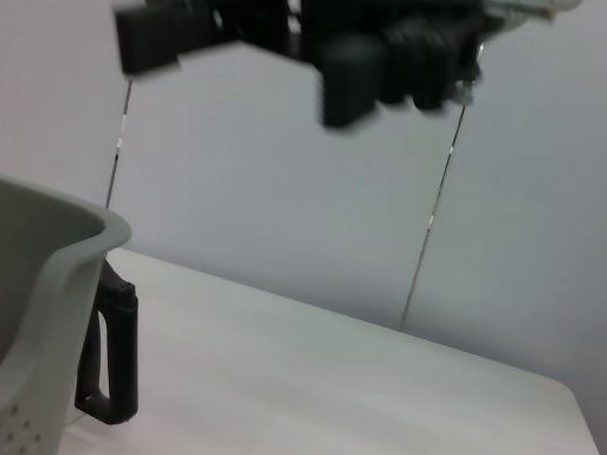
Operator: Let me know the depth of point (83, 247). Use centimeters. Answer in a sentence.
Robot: Point (83, 247) lies at roughly 24 centimetres from the camera.
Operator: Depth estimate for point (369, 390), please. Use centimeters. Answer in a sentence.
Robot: In camera coordinates, point (369, 390) has a depth of 66 centimetres.
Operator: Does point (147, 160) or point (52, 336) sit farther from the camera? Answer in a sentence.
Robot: Between point (147, 160) and point (52, 336), the object deeper in the scene is point (147, 160).
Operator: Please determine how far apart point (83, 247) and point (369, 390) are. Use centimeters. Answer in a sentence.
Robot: A straight line from point (83, 247) to point (369, 390) would be 46 centimetres long.
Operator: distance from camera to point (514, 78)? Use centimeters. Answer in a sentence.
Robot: In this image, the depth of point (514, 78) is roughly 80 centimetres.
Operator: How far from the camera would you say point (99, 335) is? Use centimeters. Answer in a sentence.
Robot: In this image, the depth of point (99, 335) is roughly 47 centimetres.
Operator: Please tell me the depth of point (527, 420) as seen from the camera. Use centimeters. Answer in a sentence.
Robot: Point (527, 420) sits 68 centimetres from the camera.
